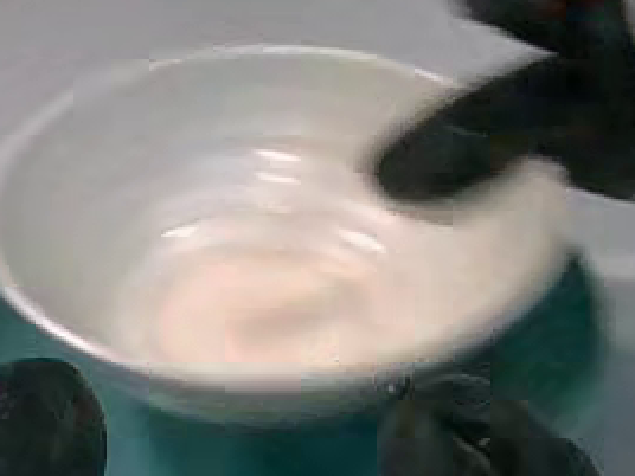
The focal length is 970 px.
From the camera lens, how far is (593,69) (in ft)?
0.821

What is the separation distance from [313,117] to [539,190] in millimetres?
82

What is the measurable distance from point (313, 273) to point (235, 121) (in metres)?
0.057

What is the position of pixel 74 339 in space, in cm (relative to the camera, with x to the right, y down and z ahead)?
(-5.7, 2.4, 22.2)

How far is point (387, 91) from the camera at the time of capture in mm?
313

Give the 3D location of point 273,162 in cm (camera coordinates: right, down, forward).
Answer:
(-1.5, -2.5, 32.6)

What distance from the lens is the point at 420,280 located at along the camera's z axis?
297mm

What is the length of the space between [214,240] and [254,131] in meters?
0.039

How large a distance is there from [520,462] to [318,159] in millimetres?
251

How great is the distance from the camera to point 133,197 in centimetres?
31.1

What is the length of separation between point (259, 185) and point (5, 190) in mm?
88

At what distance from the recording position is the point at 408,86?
310 mm

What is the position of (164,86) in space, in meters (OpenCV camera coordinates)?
(-0.050, -0.049, 0.314)

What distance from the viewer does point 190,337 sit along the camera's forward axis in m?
0.292

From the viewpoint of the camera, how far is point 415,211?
0.307 meters

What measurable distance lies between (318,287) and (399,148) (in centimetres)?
4.9

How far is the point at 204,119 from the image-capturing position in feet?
1.054

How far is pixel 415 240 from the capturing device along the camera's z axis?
30.7 cm
